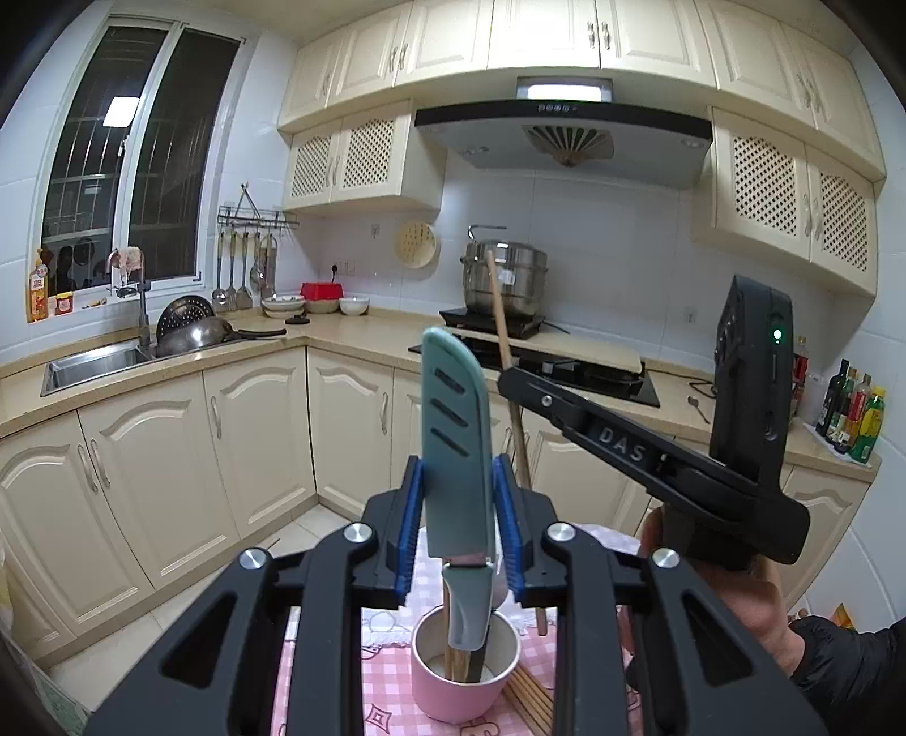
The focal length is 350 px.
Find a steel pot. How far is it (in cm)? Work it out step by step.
Position in the image: (520, 264)
Edge pixels: (463, 265), (545, 278)
Size in pixels = sqrt((545 - 463)**2 + (278 - 265)**2) = 83 px
Physical size ~ 27.1 cm
Depth = focal length * physical size / size in pixels = 350 * 27.1 / 83 = 114.3 cm
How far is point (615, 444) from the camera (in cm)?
12.7
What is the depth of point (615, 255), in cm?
118.9
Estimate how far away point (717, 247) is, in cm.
94.8
